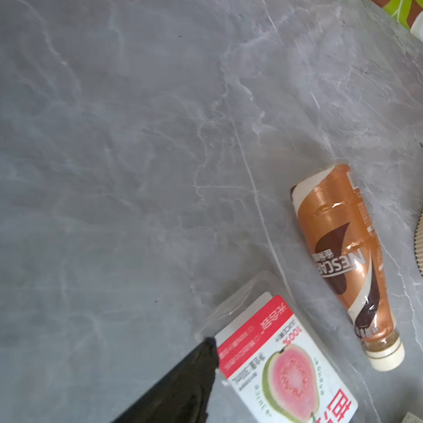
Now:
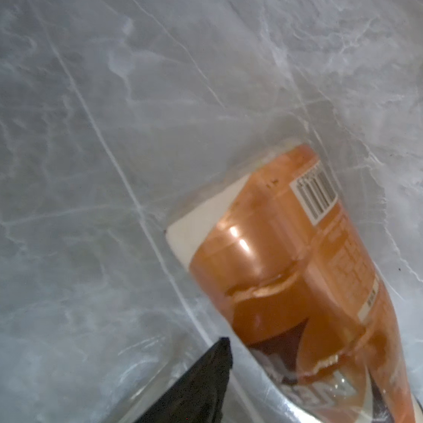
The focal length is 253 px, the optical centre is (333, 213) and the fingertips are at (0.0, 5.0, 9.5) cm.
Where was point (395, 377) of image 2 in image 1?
[381, 269]
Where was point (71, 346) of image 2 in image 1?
[213, 251]
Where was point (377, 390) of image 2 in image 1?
[373, 268]
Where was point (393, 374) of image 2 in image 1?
[380, 266]
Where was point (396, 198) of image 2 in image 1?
[379, 212]
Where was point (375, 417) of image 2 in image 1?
[372, 284]
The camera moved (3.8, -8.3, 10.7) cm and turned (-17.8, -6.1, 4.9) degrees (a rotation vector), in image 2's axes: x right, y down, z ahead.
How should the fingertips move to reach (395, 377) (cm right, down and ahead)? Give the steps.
Match in image 1: (381, 269)
Lens distortion: small
Corrected for the turn = (381, 269) rotated by (17.8, 6.1, -4.9) degrees = (410, 184)
Shift in y = 184 - 377 = -193 px
Pixels from centre = 184 - 213 = -29 px
Depth = (focal length * move down - pixels from centre * move ahead) / shift = (253 * (-8.3) - (-29) * 10.7) / (-193) = (-2099.9 - (-310.3)) / (-193) = -1789.6 / (-193) = 9.3 cm
Right of the camera: about 2.3 cm
Down from the camera: about 5.6 cm
Offset = (right, down, depth) - fingertips = (2.3, 5.6, 9.3) - (0.0, 5.0, 9.5) = (2.3, 0.6, -0.2) cm
Is that point where the fingertips would close? maybe
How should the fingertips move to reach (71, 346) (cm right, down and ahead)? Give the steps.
Match in image 1: (213, 251)
Lens distortion: small
Corrected for the turn = (213, 251) rotated by (17.8, 6.1, -4.9) degrees = (245, 180)
Shift in x = 245 - 71 = 174 px
Pixels from centre = 245 - 333 = -88 px
Depth = (focal length * move right - pixels from centre * move ahead) / shift = (253 * 3.8 - (-88) * 10.7) / 174 = (961.4 - (-941.6)) / 174 = 1903 / 174 = 10.9 cm
Right of the camera: about -11.3 cm
Down from the camera: about 5.4 cm
Offset = (right, down, depth) - fingertips = (-11.3, 5.4, 10.9) - (0.0, 5.0, 9.5) = (-11.3, 0.4, 1.4) cm
Is that point where the fingertips would close? no
